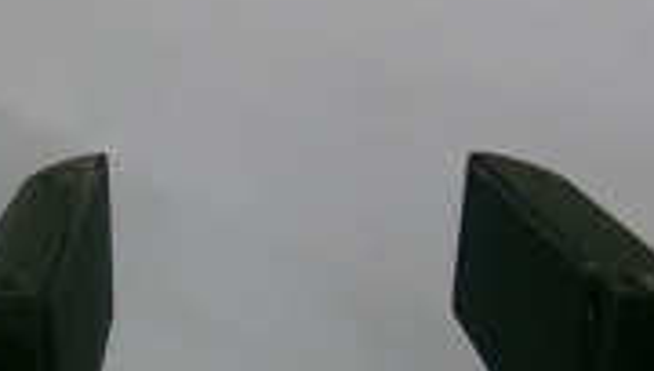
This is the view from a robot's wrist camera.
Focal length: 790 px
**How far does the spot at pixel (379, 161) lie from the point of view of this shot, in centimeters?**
22.8 centimeters

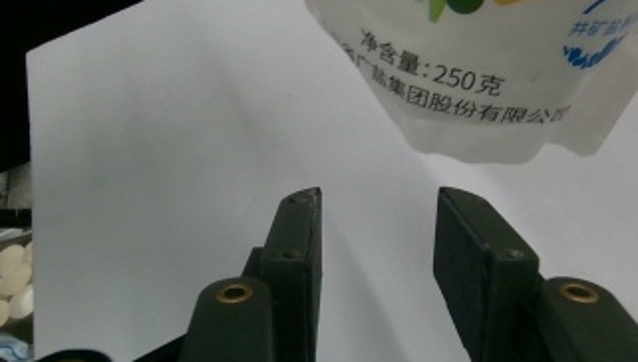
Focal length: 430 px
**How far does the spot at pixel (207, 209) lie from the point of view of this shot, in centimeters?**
21.9 centimeters

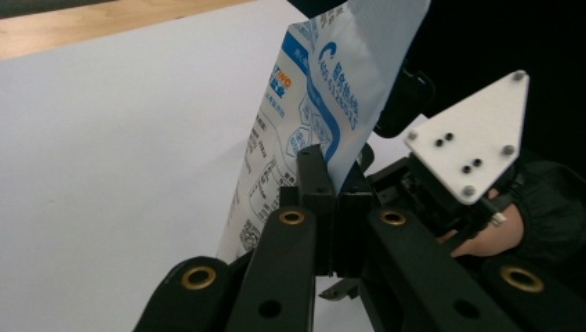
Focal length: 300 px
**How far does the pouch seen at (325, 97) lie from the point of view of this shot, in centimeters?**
10.5 centimeters

